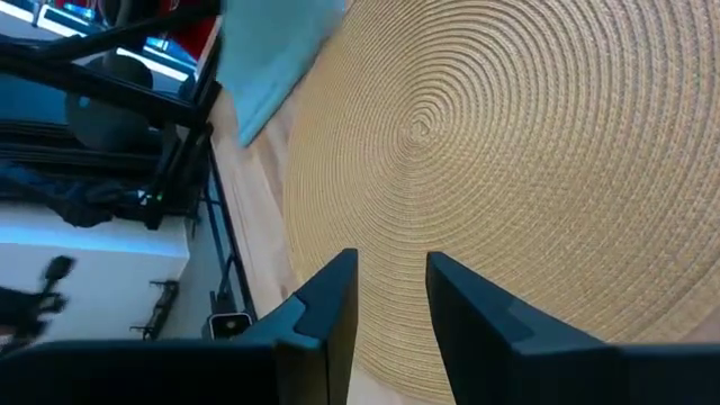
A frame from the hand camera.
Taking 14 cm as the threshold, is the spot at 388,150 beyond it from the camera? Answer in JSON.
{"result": true}
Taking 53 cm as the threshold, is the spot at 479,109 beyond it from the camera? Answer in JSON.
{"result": false}
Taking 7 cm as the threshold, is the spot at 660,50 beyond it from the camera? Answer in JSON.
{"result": true}
